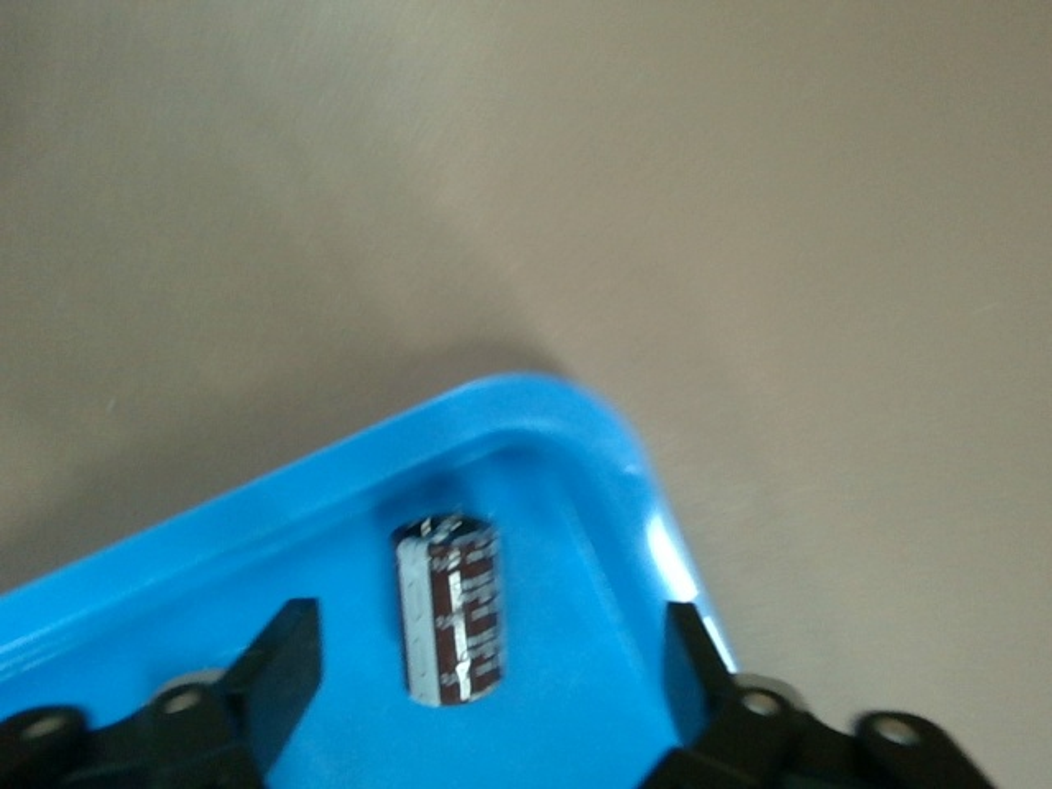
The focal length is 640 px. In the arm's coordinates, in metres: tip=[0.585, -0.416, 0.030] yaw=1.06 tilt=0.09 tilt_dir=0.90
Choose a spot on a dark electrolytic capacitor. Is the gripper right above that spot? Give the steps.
Dark electrolytic capacitor: at (447, 551)
Spot straight below the gripper: (489, 605)
Gap right in the picture ≈ -0.011 m
Gap up in the picture ≈ 0.019 m
Picture right, in the arm's axes = (cos(yaw), sin(yaw)) = (cos(1.06), sin(1.06)) = (0.489, 0.872)
Picture up, in the arm's axes = (-sin(yaw), cos(yaw)) = (-0.872, 0.489)
Move = gap right × picture right + gap up × picture up = -0.011 × (0.489, 0.872) + 0.019 × (-0.872, 0.489) = (-0.022, 0.000) m
Target = tip + move = (0.585, -0.416) + (-0.022, 0.000) = (0.563, -0.416) m
Distance to move = √((-0.022)² + 0.000²) = 0.022 m
Lined up (within 0.02 m)? 0.022 ≥ 0.02, so no
